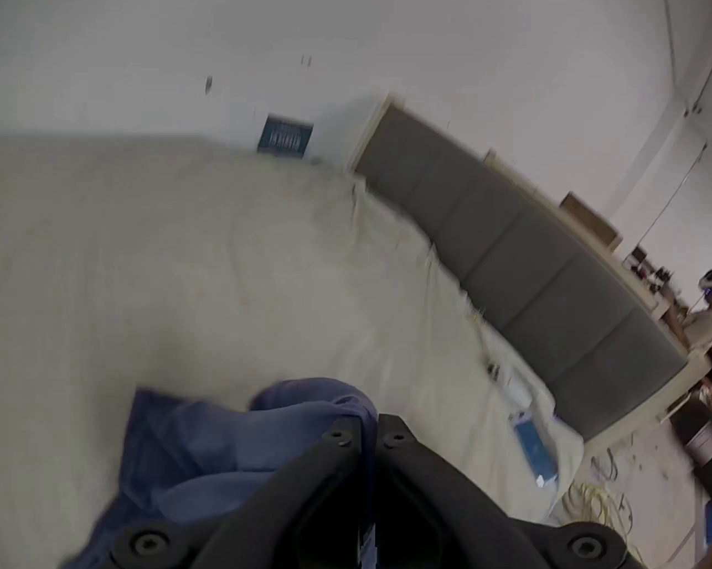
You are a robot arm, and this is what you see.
(1) Give the range difference of the point at (416, 98) relative to the point at (522, 426).
A: 44.2 in
B: 24.0 in
C: 81.5 in
D: 150.0 in
Solution: B
(2) What's the camera depth reading for the point at (277, 34)?
A: 15.0 in
B: 54.3 in
C: 28.6 in
D: 7.9 in
Solution: C
(3) Find which of the point at (594, 258) and the point at (439, 58) lies farther from the camera.
A: the point at (594, 258)
B: the point at (439, 58)
Solution: B
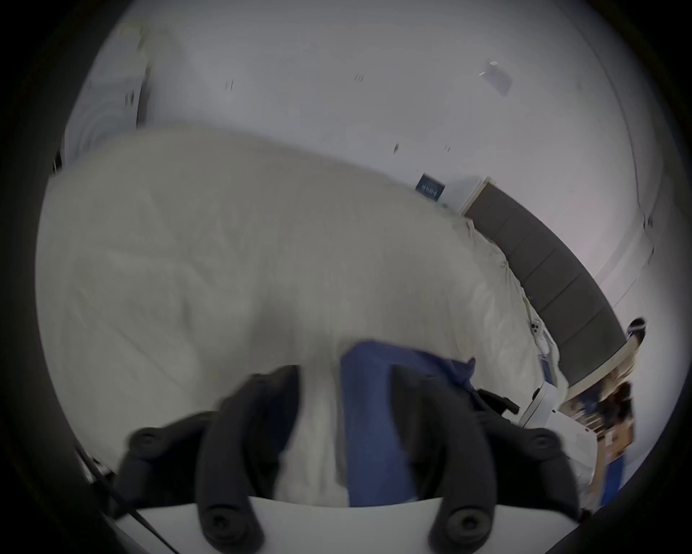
(4) Give the range difference of the point at (517, 190) relative to the point at (238, 113).
A: 51.7 in
B: 26.2 in
C: 13.3 in
D: 102.0 in
Solution: C
(5) What's the camera depth reading for the point at (451, 278)?
A: 18.6 in
B: 4.8 in
C: 9.4 in
Solution: A
(6) Find which of the point at (375, 189) and the point at (467, 218) lies farther from the camera.
A: the point at (375, 189)
B: the point at (467, 218)
Solution: B
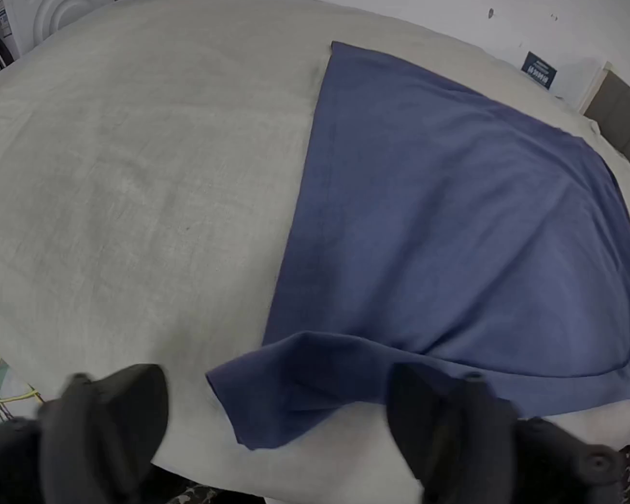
(7) Give the range difference of the point at (248, 53) relative to the point at (269, 145).
A: 6.8 in
B: 3.6 in
C: 1.9 in
Solution: B
(8) What's the camera depth reading for the point at (262, 232)?
A: 6.4 in
B: 4.4 in
C: 3.0 in
Solution: A
(9) Find which of the point at (302, 439) and the point at (363, 239) lies farther from the camera.
A: the point at (302, 439)
B: the point at (363, 239)
Solution: B
